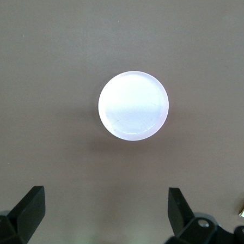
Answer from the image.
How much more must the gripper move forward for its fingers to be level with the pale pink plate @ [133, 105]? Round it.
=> Roughly 41 centimetres.
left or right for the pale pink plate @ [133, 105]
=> I'd say right.
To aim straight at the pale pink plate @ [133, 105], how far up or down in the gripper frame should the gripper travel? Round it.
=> Estimate: 4 centimetres up.
